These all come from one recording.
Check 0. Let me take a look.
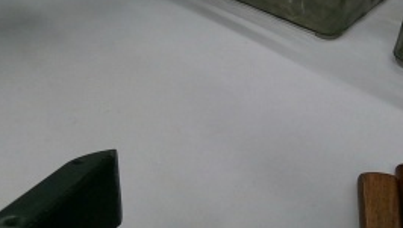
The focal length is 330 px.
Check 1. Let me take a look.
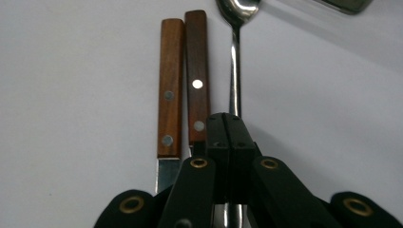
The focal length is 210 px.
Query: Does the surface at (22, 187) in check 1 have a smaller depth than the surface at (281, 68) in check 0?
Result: yep
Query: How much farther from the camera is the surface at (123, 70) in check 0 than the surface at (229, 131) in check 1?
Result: 148 mm
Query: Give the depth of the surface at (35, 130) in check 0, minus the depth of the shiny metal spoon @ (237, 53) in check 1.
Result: 63 mm
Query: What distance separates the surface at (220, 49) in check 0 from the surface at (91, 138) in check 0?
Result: 101 mm
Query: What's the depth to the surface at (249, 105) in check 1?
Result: 131 mm
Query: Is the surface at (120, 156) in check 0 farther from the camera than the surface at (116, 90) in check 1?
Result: yep
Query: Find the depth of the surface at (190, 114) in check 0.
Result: 190 mm
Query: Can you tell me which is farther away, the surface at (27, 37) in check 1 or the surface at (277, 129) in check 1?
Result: the surface at (27, 37) in check 1
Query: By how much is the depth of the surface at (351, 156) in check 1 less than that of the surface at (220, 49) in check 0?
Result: 110 mm
